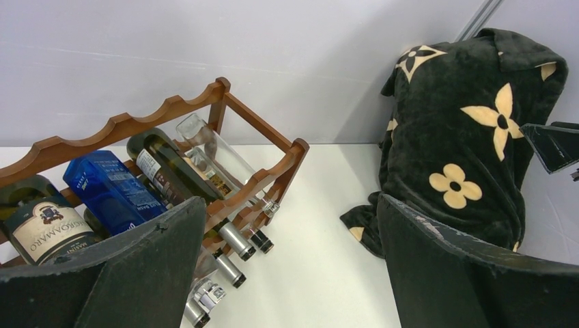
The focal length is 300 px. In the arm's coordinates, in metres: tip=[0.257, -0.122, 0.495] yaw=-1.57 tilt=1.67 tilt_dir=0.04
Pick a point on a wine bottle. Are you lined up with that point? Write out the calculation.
Wine bottle: pixel (47, 230)
Going straight down, the gripper lands: below the picture
Error right in the picture ≈ -0.221 m
Error up in the picture ≈ 0.104 m
Picture right, in the arm's axes = (cos(yaw), sin(yaw)) = (cos(-1.57), sin(-1.57)) = (0.001, -1.000)
Picture up, in the arm's axes = (-sin(yaw), cos(yaw)) = (1.000, 0.001)
Move = error right × picture right + error up × picture up = -0.221 × (0.001, -1.000) + 0.104 × (1.000, 0.001) = (0.104, 0.221) m
Target = tip + move = (0.257, -0.122) + (0.104, 0.221) = (0.361, 0.099) m
Distance to move = √(0.104² + 0.221²) = 0.244 m
Lined up (within 0.02 m)? 0.244 ≥ 0.02, so no
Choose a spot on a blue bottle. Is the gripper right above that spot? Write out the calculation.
Blue bottle: pixel (111, 191)
Going straight down, the gripper lands: below the picture
Error right in the picture ≈ -0.177 m
Error up in the picture ≈ 0.175 m
Picture right, in the arm's axes = (cos(yaw), sin(yaw)) = (cos(-1.57), sin(-1.57)) = (0.001, -1.000)
Picture up, in the arm's axes = (-sin(yaw), cos(yaw)) = (1.000, 0.001)
Move = error right × picture right + error up × picture up = -0.177 × (0.001, -1.000) + 0.175 × (1.000, 0.001) = (0.175, 0.177) m
Target = tip + move = (0.257, -0.122) + (0.175, 0.177) = (0.432, 0.055) m
Distance to move = √(0.175² + 0.177²) = 0.249 m
Lined up (within 0.02 m)? 0.249 ≥ 0.02, so no
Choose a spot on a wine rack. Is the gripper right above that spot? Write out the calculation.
Wine rack: pixel (53, 150)
Going straight down, the gripper lands: below the picture
Error right in the picture ≈ -0.239 m
Error up in the picture ≈ 0.177 m
Picture right, in the arm's axes = (cos(yaw), sin(yaw)) = (cos(-1.57), sin(-1.57)) = (0.001, -1.000)
Picture up, in the arm's axes = (-sin(yaw), cos(yaw)) = (1.000, 0.001)
Move = error right × picture right + error up × picture up = -0.239 × (0.001, -1.000) + 0.177 × (1.000, 0.001) = (0.177, 0.239) m
Target = tip + move = (0.257, -0.122) + (0.177, 0.239) = (0.434, 0.117) m
Distance to move = √(0.177² + 0.239²) = 0.297 m
Lined up (within 0.02 m)? 0.297 ≥ 0.02, so no
